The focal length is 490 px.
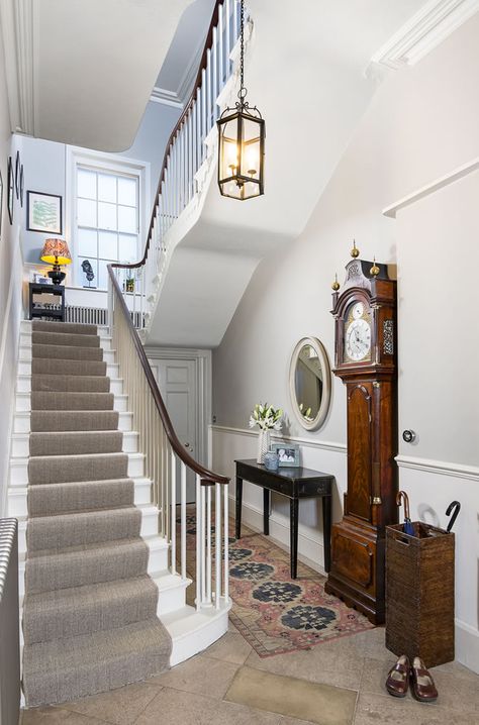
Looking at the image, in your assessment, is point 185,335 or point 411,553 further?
point 185,335

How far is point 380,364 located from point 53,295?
4.41 m

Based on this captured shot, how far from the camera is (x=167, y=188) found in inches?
194

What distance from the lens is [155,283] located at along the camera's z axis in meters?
5.13

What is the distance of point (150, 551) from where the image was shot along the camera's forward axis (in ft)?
10.1

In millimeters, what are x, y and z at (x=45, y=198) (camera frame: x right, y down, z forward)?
(-2590, -2197, 6492)

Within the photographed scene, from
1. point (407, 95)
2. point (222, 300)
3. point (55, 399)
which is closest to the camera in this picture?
point (407, 95)

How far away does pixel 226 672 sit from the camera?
2484 millimetres

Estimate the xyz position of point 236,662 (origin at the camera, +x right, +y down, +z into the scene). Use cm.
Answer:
(-1, 159, 257)

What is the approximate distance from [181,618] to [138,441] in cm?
148

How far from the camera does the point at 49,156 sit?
6570 mm

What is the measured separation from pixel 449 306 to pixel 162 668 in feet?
8.11

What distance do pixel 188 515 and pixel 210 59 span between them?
14.9 ft

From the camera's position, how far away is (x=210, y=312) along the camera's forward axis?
211 inches

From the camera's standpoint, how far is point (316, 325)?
4.09m

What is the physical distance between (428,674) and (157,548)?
166 cm

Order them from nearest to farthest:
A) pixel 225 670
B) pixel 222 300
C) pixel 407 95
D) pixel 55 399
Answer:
pixel 225 670 → pixel 407 95 → pixel 55 399 → pixel 222 300

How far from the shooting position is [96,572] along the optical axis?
9.34ft

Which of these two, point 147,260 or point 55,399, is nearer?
point 55,399

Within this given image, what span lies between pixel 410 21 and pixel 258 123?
3.47 feet

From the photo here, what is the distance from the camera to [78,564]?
110 inches

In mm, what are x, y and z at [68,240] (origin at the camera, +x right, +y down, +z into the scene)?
(-2361, -1678, 6688)

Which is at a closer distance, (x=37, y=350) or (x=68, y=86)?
(x=68, y=86)
